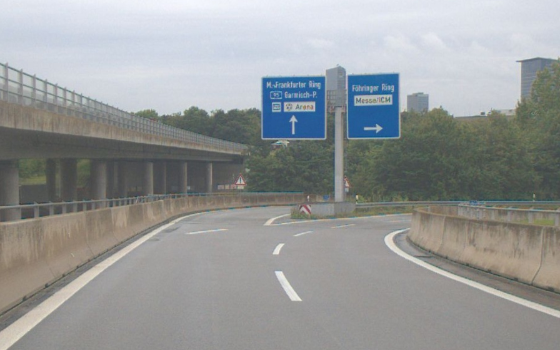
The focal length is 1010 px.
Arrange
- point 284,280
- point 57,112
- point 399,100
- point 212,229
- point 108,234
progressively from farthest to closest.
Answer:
point 399,100, point 212,229, point 57,112, point 108,234, point 284,280

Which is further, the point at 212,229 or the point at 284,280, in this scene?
the point at 212,229

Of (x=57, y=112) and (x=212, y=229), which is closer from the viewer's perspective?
(x=57, y=112)

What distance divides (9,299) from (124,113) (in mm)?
50366

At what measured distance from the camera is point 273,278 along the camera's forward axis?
1861 centimetres

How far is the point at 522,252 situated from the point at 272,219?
128 ft

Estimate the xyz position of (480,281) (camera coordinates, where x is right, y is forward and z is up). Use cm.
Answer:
(370, 1903, -189)

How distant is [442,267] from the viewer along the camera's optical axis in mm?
22990

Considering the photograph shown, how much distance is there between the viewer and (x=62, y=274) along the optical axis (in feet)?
55.1

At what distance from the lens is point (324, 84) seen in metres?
71.7

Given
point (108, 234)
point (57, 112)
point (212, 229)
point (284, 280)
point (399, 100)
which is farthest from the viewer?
point (399, 100)

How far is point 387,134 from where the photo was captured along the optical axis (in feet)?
232

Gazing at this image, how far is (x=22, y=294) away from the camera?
43.2ft

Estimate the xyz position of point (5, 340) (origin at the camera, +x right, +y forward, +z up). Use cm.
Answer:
(-282, 1018, -163)

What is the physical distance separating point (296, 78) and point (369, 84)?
525 centimetres

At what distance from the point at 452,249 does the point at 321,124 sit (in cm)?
4674

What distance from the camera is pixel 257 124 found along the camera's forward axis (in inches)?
2867

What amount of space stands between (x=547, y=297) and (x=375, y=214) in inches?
2071

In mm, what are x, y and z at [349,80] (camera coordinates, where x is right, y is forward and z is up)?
(4843, 71205, 6284)

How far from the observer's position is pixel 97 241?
23796 mm

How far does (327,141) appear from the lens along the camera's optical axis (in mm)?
71916

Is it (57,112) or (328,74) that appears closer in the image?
(57,112)

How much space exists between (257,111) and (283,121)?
200 cm
